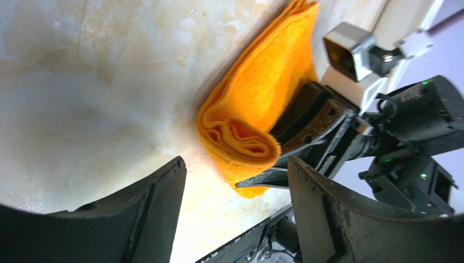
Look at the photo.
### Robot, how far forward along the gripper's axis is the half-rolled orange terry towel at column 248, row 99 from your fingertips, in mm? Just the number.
67

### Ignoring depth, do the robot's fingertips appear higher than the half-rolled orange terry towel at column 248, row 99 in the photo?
no

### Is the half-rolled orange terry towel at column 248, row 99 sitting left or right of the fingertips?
right

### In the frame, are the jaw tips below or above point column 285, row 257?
above

